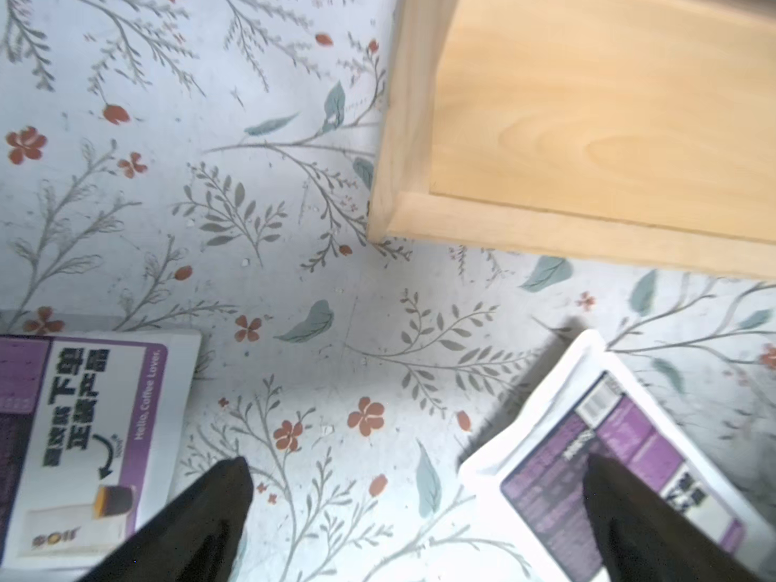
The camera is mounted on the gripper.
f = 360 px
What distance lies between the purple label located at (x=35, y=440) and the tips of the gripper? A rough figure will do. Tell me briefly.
Estimated at 15 centimetres.

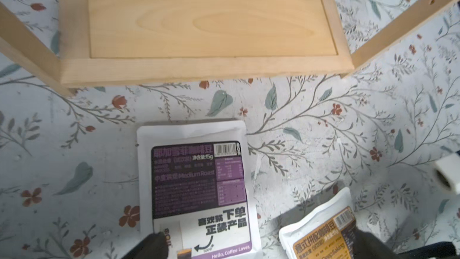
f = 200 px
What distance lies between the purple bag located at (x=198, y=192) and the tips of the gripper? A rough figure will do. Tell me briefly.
Estimated at 9 centimetres.

